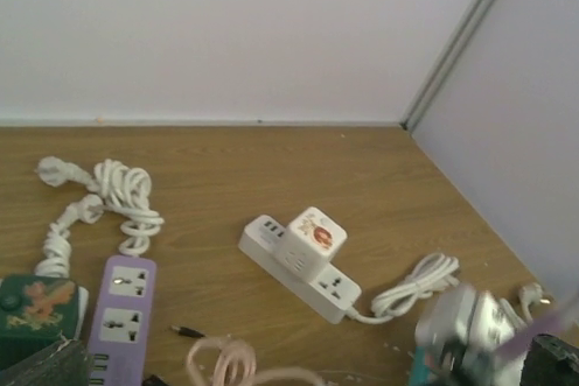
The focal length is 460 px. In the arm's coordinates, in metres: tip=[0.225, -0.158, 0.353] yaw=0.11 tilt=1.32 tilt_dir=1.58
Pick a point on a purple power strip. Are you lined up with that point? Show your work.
Purple power strip: pixel (118, 342)
Spot straight below the gripper: below the image
Offset right in the image ≈ -0.054 m
Offset up in the image ≈ 0.174 m
Image right, in the arm's axes = (cos(yaw), sin(yaw)) = (cos(0.11), sin(0.11)) = (0.994, 0.110)
Image up, in the arm's axes = (-sin(yaw), cos(yaw)) = (-0.110, 0.994)
Move = offset right · image right + offset up · image up = -0.054 · (0.994, 0.110) + 0.174 · (-0.110, 0.994) = (-0.073, 0.167) m
Goal = tip + move = (0.225, -0.158) + (-0.073, 0.167) = (0.152, 0.009) m
Length of the move = √((-0.073)² + 0.167²) = 0.182 m
Lined up (within 0.02 m)? 0.182 ≥ 0.02, so no
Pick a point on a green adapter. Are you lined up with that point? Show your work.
Green adapter: pixel (35, 308)
Spot straight below the gripper: below the image
Offset right in the image ≈ -0.116 m
Offset up in the image ≈ 0.156 m
Image right, in the arm's axes = (cos(yaw), sin(yaw)) = (cos(0.11), sin(0.11)) = (0.994, 0.110)
Image up, in the arm's axes = (-sin(yaw), cos(yaw)) = (-0.110, 0.994)
Move = offset right · image right + offset up · image up = -0.116 · (0.994, 0.110) + 0.156 · (-0.110, 0.994) = (-0.132, 0.142) m
Goal = tip + move = (0.225, -0.158) + (-0.132, 0.142) = (0.093, -0.016) m
Length of the move = √((-0.132)² + 0.142²) = 0.194 m
Lined up (within 0.02 m)? 0.194 ≥ 0.02, so no
